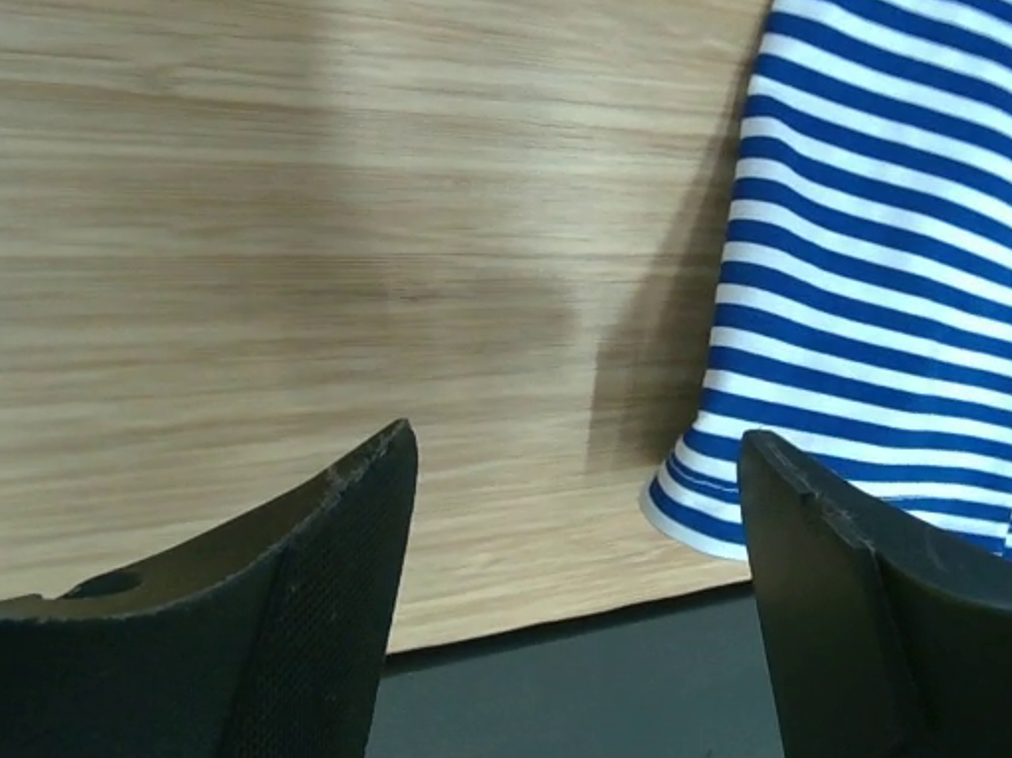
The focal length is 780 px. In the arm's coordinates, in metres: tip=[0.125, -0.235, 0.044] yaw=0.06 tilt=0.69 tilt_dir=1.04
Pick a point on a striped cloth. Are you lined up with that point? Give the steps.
Striped cloth: pixel (987, 119)
Going straight down, the gripper lands at: (517, 383)
Offset right in the image ≈ 0.121 m
Offset up in the image ≈ 0.059 m
Image right, in the arm's axes = (cos(yaw), sin(yaw)) = (cos(0.06), sin(0.06)) = (0.998, 0.060)
Image up, in the arm's axes = (-sin(yaw), cos(yaw)) = (-0.060, 0.998)
Move = offset right × image right + offset up × image up = 0.121 × (0.998, 0.060) + 0.059 × (-0.060, 0.998) = (0.117, 0.066) m
Target = tip + move = (0.125, -0.235) + (0.117, 0.066) = (0.242, -0.169) m
Length of the move = √(0.117² + 0.066²) = 0.134 m
Lined up (within 0.02 m)? 0.134 ≥ 0.02, so no
